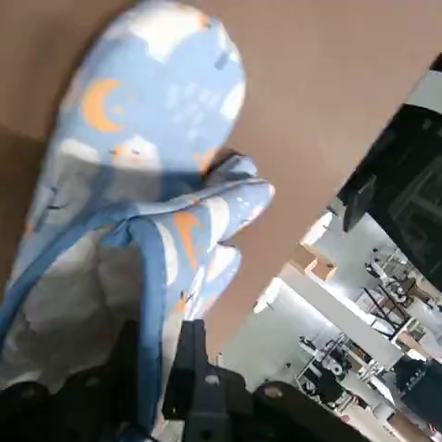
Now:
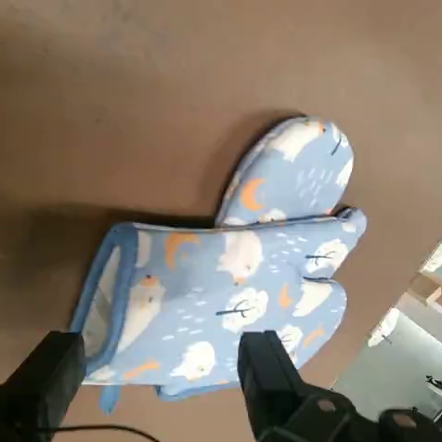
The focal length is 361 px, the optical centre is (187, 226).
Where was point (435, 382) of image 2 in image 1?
[306, 341]
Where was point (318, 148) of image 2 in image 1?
[197, 51]
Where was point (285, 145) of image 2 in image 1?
[150, 32]
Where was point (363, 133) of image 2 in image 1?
[258, 57]
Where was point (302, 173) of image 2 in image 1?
[176, 86]
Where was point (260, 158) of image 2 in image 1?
[111, 46]
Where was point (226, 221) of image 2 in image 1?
[61, 144]
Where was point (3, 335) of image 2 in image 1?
out of view
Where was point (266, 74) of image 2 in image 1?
out of view
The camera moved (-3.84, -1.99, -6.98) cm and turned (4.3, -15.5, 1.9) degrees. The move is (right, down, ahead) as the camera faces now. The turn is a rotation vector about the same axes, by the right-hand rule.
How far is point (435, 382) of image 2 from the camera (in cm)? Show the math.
Match in image 1: (306, 341)
Lens distortion: small
Corrected for the turn = (306, 341) rotated by (-4.3, 15.5, -1.9) degrees = (439, 385)
Disparity in x = 439 - 435 = 4 px, too small to triangulate
Estimated depth ~ 174.3 cm
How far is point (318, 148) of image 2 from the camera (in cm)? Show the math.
Match in image 1: (197, 51)
Lens distortion: small
Corrected for the turn = (197, 51) rotated by (-4.3, 15.5, -1.9) degrees = (290, 75)
Disparity in y = 75 - 148 = -73 px
Pixels from centre = 75 - 226 = -151 px
Depth = (focal length * move down - pixels from centre * move ahead) / disparity = (361 * (-1.99) - (-151) * (-6.98)) / (-73) = (-718.39 - 1053.98) / (-73) = -1772.37 / (-73) = 24.3 cm
